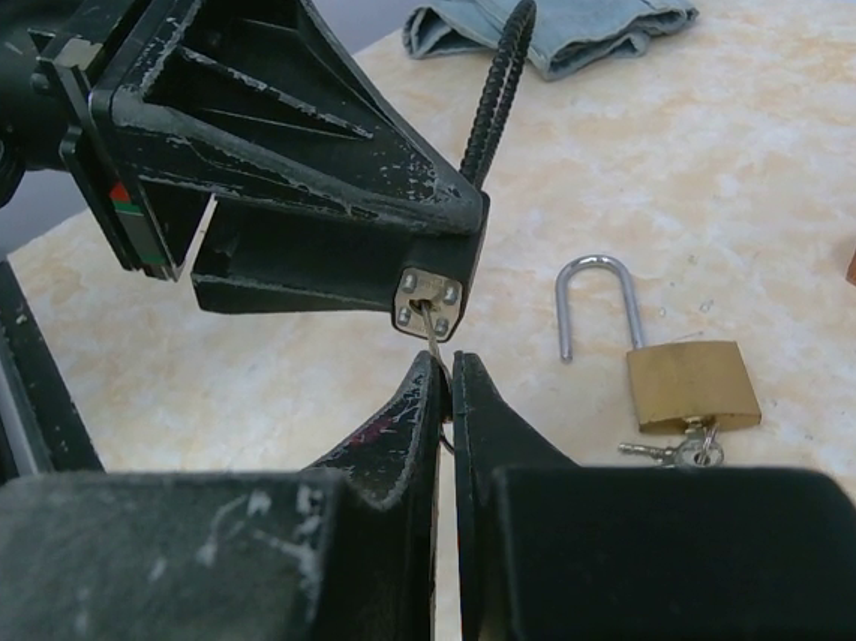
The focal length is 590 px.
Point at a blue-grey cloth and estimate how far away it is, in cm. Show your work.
Position in the image: (604, 3)
Opposite edges: (404, 32), (689, 3)
Span in pixels = sqrt((689 - 404)**2 + (32 - 3)**2) = 286 px
Physical span ~ 27.8 cm
Distance = focal length * physical span / span in pixels = 590 * 27.8 / 286 = 57.3 cm
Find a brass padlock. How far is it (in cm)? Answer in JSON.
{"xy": [687, 385], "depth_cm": 28.8}
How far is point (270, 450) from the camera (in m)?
0.330
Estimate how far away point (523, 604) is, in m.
0.031
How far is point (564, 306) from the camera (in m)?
0.353
